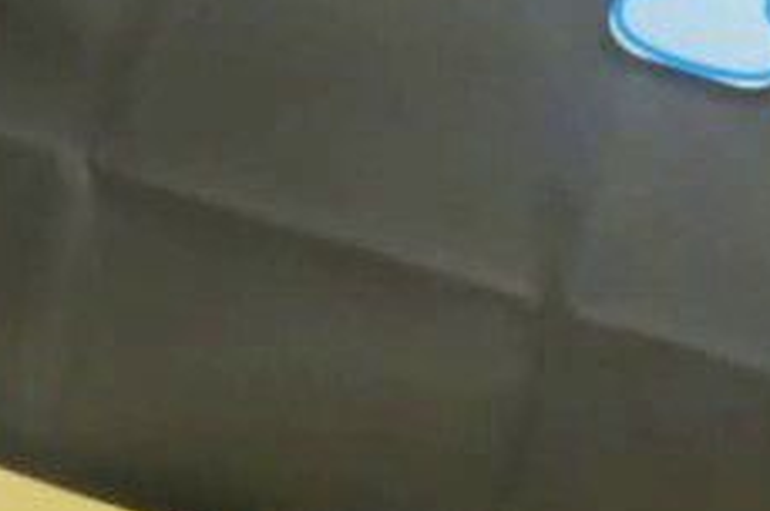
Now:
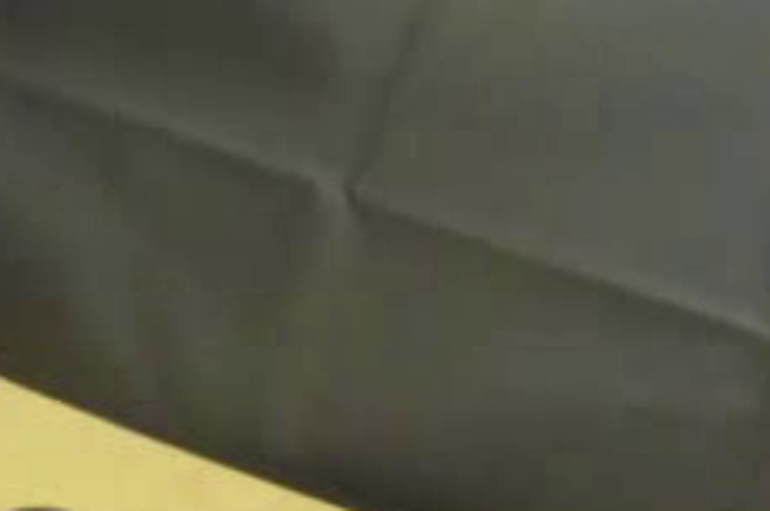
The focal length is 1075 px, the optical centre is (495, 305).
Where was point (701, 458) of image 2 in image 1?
[462, 432]
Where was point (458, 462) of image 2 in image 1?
[218, 444]
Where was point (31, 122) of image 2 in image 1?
out of view
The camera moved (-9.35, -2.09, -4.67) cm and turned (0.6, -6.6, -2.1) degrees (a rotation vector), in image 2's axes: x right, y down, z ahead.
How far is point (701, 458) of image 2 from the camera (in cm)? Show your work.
In image 1: (462, 432)
Lens distortion: too large to triangulate
Estimated depth ≈ 85.2 cm
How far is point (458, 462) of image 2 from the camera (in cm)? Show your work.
In image 1: (218, 444)
Lens distortion: too large to triangulate
Estimated depth ≈ 86.0 cm
